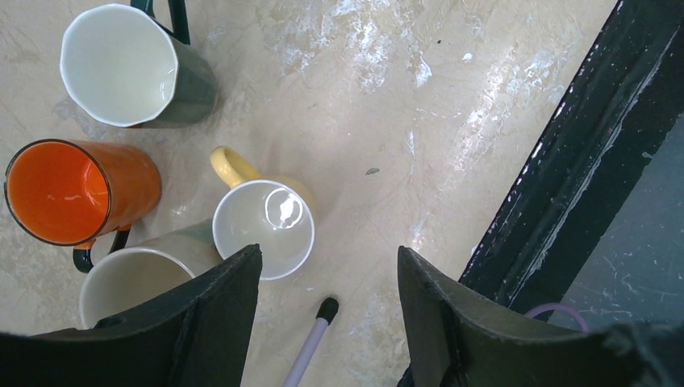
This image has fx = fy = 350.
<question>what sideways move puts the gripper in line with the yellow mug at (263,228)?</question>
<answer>Left 8.2 cm</answer>
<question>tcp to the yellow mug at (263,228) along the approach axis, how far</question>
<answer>14.1 cm</answer>
